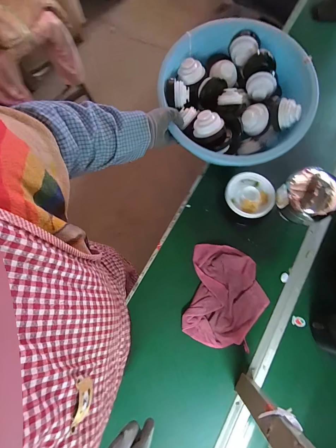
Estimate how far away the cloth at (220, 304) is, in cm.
60.4
